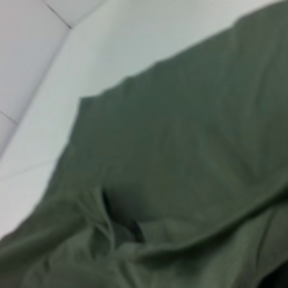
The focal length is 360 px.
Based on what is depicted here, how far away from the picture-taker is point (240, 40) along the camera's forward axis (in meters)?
0.465

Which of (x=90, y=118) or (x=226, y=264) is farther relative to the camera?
(x=90, y=118)

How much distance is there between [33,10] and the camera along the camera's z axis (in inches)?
42.93

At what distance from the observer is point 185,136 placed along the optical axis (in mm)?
428

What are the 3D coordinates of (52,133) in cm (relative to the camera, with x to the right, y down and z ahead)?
(-18.9, -2.3, 74.8)

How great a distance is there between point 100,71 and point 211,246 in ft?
1.741

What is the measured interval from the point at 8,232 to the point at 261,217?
467mm

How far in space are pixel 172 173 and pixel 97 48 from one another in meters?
0.542

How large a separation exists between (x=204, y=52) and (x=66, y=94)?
1.347 feet

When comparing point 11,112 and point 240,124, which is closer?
point 240,124

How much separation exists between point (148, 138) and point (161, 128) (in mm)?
23

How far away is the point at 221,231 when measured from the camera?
1.037 feet

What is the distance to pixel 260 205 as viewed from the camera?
0.999 ft

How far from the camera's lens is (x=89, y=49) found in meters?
0.895

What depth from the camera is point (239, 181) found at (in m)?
0.335

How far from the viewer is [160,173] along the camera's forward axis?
0.421 meters

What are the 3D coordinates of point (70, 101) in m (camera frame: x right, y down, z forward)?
(-0.158, -0.091, 0.780)

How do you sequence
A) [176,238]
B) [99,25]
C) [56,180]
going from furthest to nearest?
1. [99,25]
2. [56,180]
3. [176,238]

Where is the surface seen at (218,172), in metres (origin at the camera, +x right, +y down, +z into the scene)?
(0.074, 0.028, 0.360)

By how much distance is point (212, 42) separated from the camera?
0.512 m

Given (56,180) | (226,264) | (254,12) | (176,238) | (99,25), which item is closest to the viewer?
(226,264)

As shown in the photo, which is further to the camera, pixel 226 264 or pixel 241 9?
pixel 241 9

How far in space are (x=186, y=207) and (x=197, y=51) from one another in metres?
0.256
